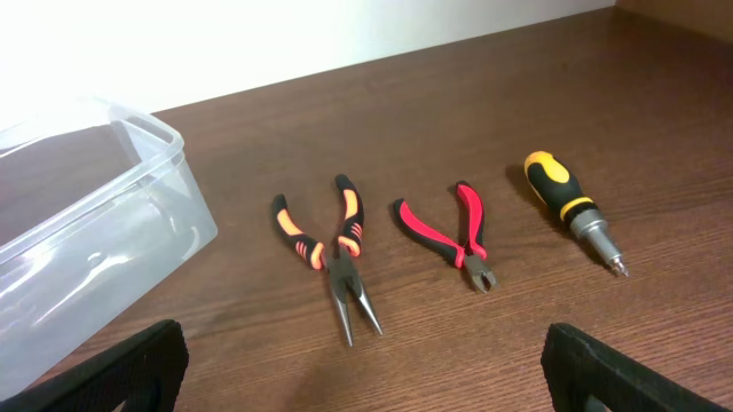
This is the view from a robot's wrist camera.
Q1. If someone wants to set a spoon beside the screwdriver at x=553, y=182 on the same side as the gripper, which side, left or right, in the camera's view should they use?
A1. left

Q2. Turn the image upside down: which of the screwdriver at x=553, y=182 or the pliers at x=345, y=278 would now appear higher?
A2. the pliers

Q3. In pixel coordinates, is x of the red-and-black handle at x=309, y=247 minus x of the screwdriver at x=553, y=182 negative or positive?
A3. negative

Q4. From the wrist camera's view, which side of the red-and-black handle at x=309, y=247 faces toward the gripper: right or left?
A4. right

